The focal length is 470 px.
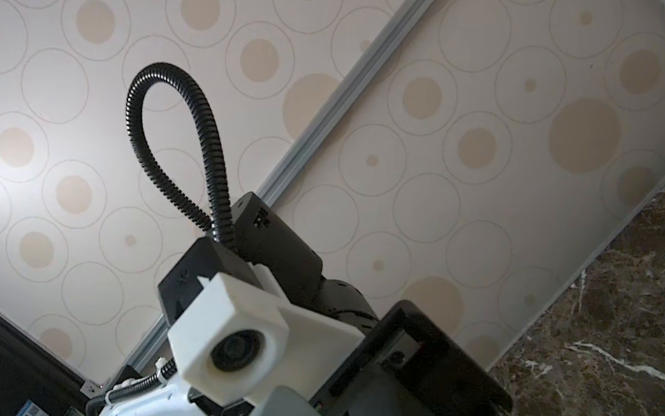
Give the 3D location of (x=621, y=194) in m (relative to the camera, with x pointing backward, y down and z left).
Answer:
(-0.798, -0.021, -0.427)

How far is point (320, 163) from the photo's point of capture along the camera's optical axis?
727mm

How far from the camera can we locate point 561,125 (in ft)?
2.510

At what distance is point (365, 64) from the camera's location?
2.241ft

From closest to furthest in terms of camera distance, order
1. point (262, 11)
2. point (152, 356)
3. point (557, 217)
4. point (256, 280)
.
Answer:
1. point (256, 280)
2. point (262, 11)
3. point (152, 356)
4. point (557, 217)

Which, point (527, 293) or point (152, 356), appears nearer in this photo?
point (152, 356)

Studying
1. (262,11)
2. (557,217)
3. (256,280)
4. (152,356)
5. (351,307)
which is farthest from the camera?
(557,217)

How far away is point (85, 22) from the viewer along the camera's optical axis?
2.095ft

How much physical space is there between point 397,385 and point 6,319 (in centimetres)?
77.8

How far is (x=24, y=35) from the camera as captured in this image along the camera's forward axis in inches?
24.74

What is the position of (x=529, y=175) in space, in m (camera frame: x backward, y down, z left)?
(-0.774, -0.048, -0.290)

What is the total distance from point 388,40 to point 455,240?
0.309 m

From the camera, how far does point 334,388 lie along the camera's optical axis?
0.206 meters

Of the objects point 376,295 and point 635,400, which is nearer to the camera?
point 635,400

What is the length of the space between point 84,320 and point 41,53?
15.88 inches

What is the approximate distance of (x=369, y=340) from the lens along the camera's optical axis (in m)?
0.210

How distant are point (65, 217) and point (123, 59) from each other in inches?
9.94

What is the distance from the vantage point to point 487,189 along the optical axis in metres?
0.771

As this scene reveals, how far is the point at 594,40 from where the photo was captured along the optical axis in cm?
74.6

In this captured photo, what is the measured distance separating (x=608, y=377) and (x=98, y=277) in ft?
2.317

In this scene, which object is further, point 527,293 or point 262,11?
point 527,293

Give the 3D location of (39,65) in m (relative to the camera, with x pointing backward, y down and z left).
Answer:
(-0.640, -0.202, 0.443)

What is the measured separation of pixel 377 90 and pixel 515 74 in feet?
0.660
